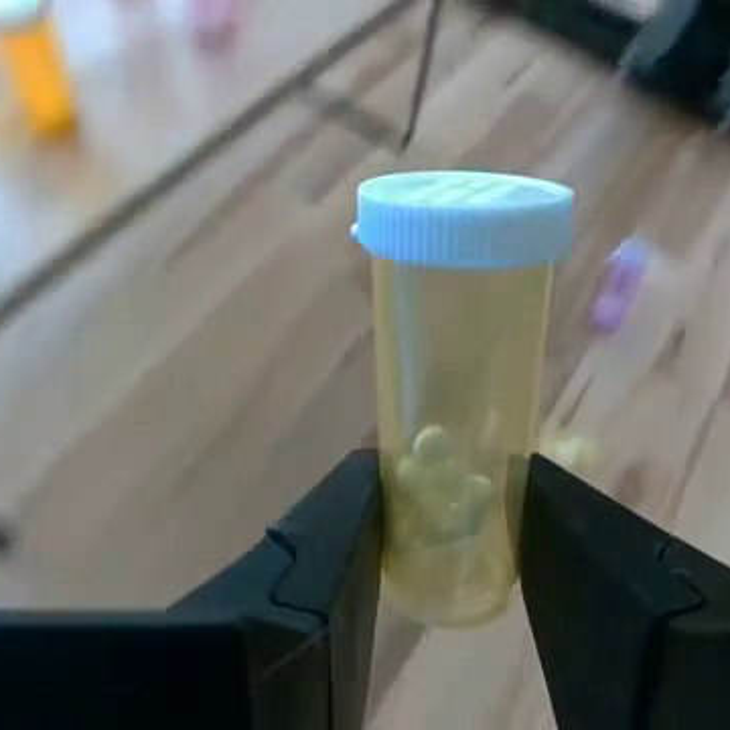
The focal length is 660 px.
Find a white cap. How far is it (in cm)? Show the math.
Location: (441, 220)
Edges: (357, 219), (570, 219)
Size in the image = 570 - 357 = 213 px
Actual size ≈ 2.7 cm
Distance from the camera = focal length × actual size / size in the image = 660 × 2.7 / 213 = 8.4 cm
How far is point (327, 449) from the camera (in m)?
0.398
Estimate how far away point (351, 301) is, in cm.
45.5
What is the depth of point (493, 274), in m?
0.082
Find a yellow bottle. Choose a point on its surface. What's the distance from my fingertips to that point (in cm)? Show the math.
Where the fingertips would meet: at (458, 485), depth ≈ 11.0 cm
Yellow bottle: at (31, 78), depth ≈ 27.2 cm
Ahead = object depth - fingertip depth = 27.2 - 11.0 = 16.2 cm
Right of the fingertips ≈ -16.3 cm
Down from the fingertips ≈ -14.1 cm
Straight-line distance = √(ahead² + right² + down²) = √(16.2² + (-16.3)² + (-14.1)²) = 27.0 cm
